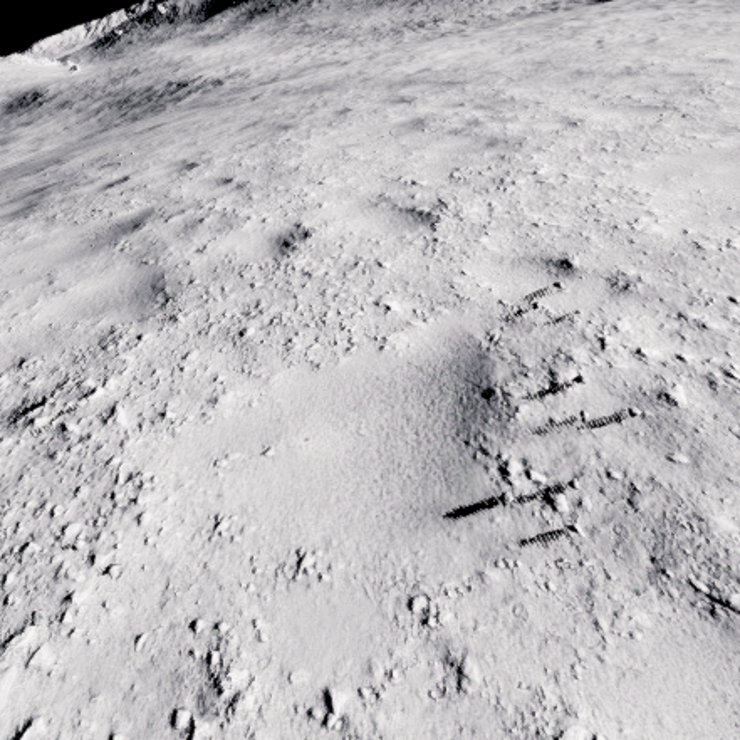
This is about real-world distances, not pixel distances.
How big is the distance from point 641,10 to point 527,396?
23158 millimetres

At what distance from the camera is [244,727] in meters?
1.50

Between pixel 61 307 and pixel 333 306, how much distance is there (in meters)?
2.09

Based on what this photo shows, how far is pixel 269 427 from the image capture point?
2462 mm

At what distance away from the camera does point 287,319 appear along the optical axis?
10.6 ft

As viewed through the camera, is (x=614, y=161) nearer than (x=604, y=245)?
No

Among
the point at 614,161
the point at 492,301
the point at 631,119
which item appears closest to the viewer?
the point at 492,301

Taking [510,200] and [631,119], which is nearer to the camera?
[510,200]

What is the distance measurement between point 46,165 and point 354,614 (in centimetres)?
1306

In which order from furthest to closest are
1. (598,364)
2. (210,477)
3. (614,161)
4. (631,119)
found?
(631,119), (614,161), (598,364), (210,477)

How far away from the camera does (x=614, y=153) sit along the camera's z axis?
516 centimetres

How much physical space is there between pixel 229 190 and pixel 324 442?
4242mm

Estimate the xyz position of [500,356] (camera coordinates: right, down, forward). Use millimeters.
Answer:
(637, -80, 2745)

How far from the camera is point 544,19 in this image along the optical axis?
28.5 metres

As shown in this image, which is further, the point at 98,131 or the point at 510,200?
the point at 98,131

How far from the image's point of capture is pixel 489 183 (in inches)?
191

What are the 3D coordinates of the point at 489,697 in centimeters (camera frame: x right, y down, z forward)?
(30, 85, 153)

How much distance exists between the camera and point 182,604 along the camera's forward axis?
5.88ft

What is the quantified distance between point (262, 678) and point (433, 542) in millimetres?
684

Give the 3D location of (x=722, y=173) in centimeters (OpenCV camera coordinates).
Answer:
(277, -158, 444)

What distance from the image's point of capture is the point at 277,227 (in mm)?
4530

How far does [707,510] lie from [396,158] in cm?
491

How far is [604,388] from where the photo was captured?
249 cm
